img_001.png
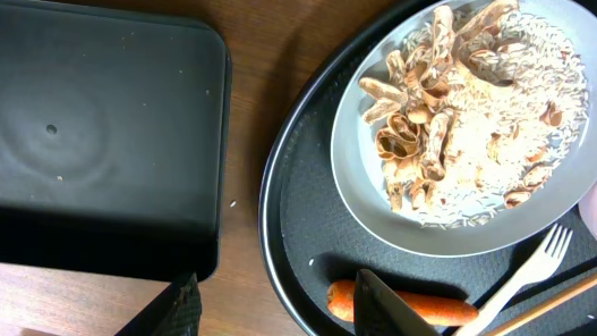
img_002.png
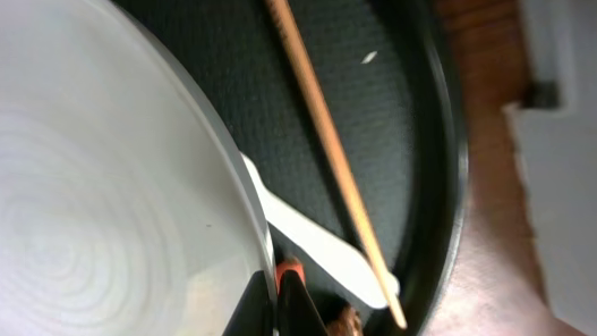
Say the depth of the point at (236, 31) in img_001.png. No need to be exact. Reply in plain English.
The depth at the point at (236, 31) in img_001.png is 24 cm.
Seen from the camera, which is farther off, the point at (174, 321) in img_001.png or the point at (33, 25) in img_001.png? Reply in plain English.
Comparing the point at (33, 25) in img_001.png and the point at (174, 321) in img_001.png, the more distant object is the point at (33, 25) in img_001.png.
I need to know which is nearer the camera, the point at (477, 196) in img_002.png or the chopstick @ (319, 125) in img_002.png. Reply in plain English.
Depth-wise, of the point at (477, 196) in img_002.png and the chopstick @ (319, 125) in img_002.png, the nearer is the chopstick @ (319, 125) in img_002.png.
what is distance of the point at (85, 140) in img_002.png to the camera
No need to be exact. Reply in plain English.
The range from the camera to the point at (85, 140) in img_002.png is 12 cm.
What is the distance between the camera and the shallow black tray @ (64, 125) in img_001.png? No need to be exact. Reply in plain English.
The shallow black tray @ (64, 125) in img_001.png appears at a camera distance of 26 cm.
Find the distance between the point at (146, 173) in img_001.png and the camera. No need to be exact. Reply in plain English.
The distance between the lens and the point at (146, 173) in img_001.png is 27 cm.
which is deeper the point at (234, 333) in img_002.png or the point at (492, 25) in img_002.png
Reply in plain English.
Checking the point at (234, 333) in img_002.png against the point at (492, 25) in img_002.png, the farther from the camera turns out to be the point at (492, 25) in img_002.png.
